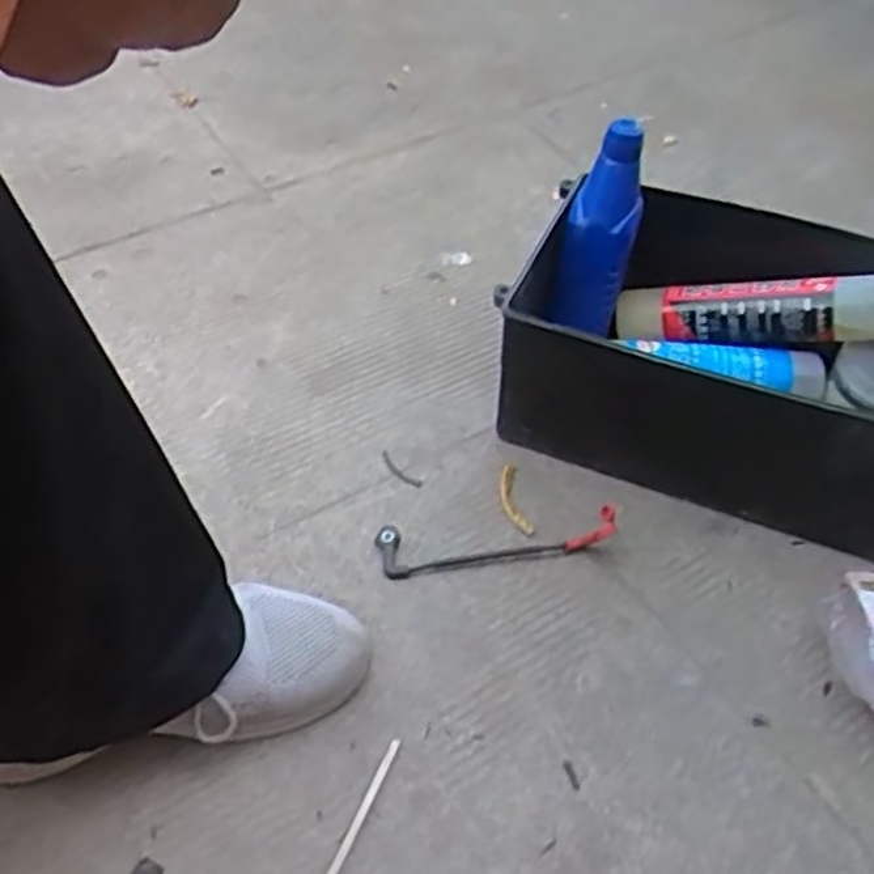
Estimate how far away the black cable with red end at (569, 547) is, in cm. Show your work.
Opposite edges: (378, 553), (616, 531)
True span ~ 16.8 cm
Span in pixels = sqrt((616 - 378)**2 + (553 - 531)**2) = 239 px
Focal length ~ 870 px
Depth = focal length * true span / span in pixels = 870 * 16.8 / 239 = 61.2 cm
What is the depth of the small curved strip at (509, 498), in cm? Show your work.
Opposite edges: (506, 463), (527, 537)
True span ~ 5.7 cm
Span in pixels = sqrt((527 - 506)**2 + (537 - 463)**2) = 77 px
Depth = focal length * true span / span in pixels = 870 * 5.7 / 77 = 64.4 cm
